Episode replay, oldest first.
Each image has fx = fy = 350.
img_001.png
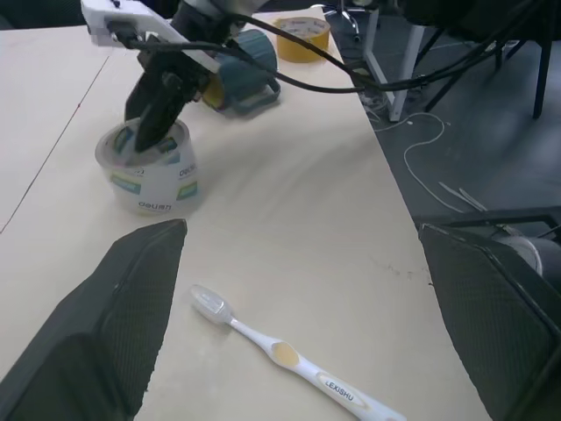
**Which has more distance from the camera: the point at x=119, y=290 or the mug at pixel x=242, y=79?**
Probably the mug at pixel x=242, y=79.

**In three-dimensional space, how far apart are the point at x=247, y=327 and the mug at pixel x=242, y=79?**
Roughly 31.0 cm in a straight line.

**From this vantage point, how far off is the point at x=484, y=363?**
Depth: 7.2 cm.

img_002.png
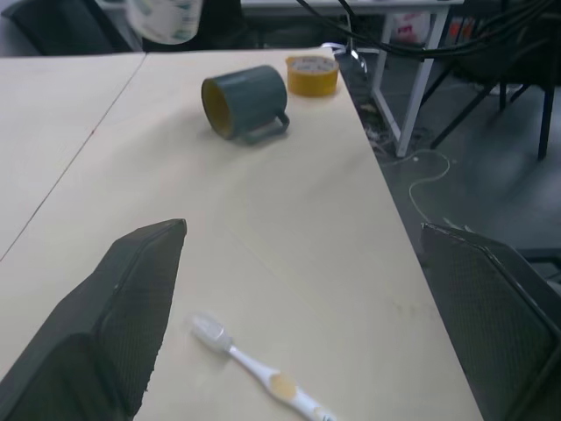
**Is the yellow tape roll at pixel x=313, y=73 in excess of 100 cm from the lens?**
No

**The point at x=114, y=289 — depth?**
It's about 6.3 cm away.

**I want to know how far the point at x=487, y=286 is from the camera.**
7.1 cm, roughly.

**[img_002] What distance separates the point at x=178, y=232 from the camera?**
Approximately 9.7 cm.

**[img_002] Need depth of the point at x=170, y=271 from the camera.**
Roughly 8.9 cm.

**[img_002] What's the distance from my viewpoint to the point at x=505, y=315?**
Close to 6.6 cm.

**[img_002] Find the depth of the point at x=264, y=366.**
25.5 cm.

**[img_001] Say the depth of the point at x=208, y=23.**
Approximately 28.8 cm.

